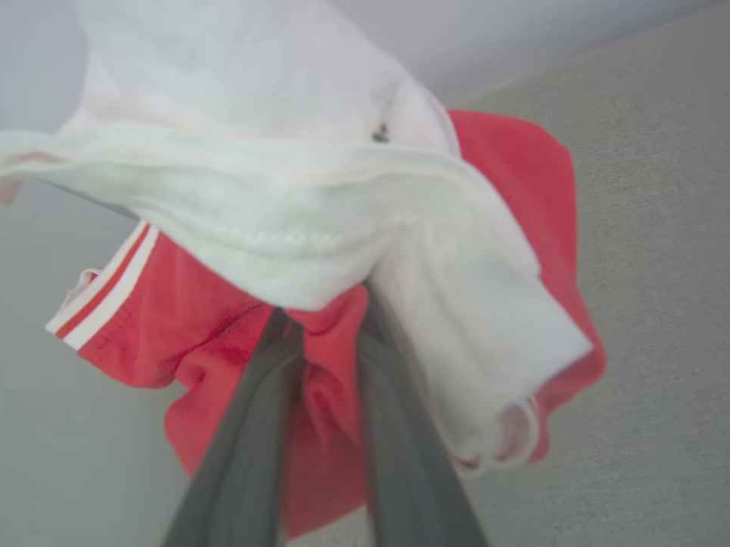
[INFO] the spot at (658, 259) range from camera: 286 mm
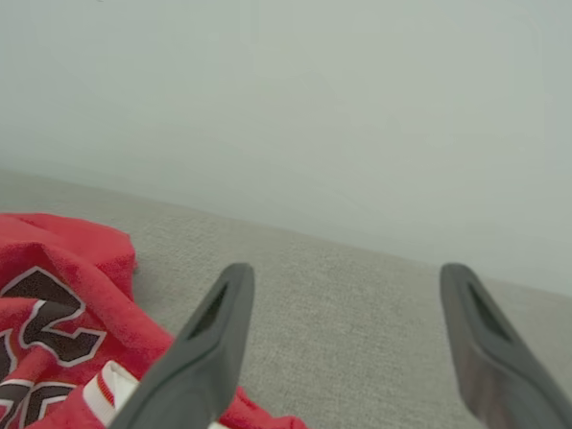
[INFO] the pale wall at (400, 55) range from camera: 502 mm
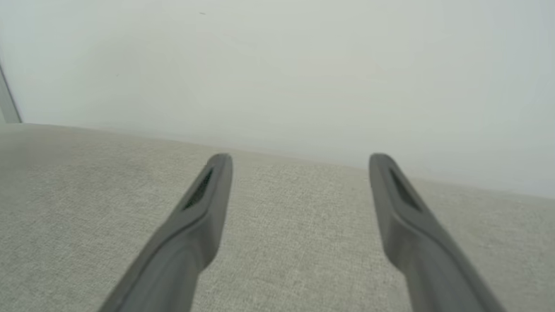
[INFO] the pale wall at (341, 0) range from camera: 486 mm
